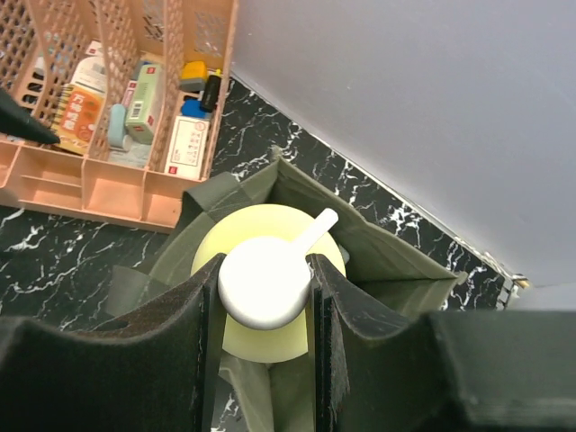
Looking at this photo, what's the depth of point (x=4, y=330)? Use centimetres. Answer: It's about 3.3 centimetres away.
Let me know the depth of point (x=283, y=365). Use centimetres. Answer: Around 49.7 centimetres.
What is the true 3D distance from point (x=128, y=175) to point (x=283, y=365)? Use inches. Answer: Looks like 13.9 inches.
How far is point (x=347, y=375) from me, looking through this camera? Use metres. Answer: 0.060 metres.
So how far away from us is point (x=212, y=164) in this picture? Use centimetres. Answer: That's 61.7 centimetres.
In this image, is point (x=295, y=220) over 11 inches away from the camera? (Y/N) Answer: N
